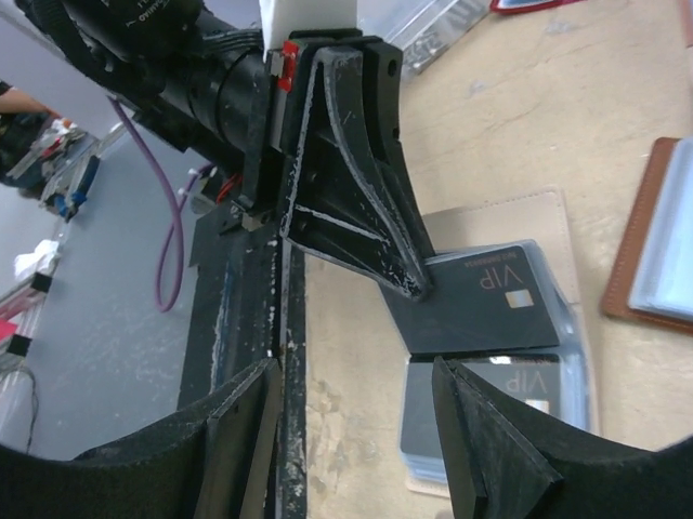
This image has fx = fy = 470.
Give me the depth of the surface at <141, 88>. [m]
0.259 metres.
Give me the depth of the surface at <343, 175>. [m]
0.231 metres.
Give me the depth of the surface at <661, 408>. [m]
0.206 metres.
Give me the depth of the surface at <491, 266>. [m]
0.214 metres.
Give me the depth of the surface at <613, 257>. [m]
0.248 metres.
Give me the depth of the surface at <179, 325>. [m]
0.478 metres.
